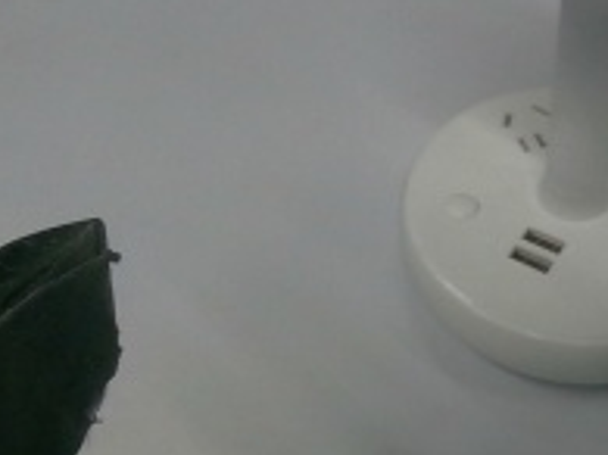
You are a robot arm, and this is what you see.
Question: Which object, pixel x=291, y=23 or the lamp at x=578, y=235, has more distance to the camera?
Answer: pixel x=291, y=23

